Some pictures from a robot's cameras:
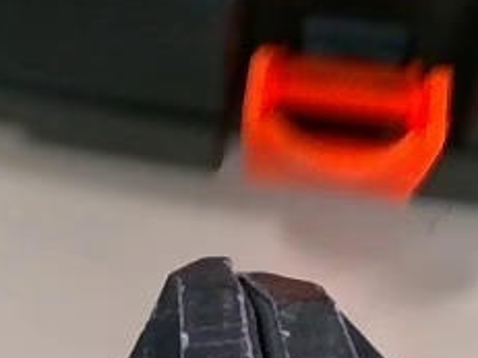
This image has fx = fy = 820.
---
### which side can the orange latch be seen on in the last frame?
Right.

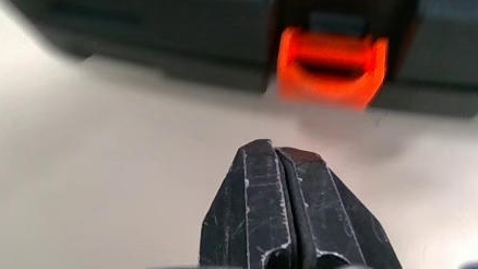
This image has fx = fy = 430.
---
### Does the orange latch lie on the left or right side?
Right.

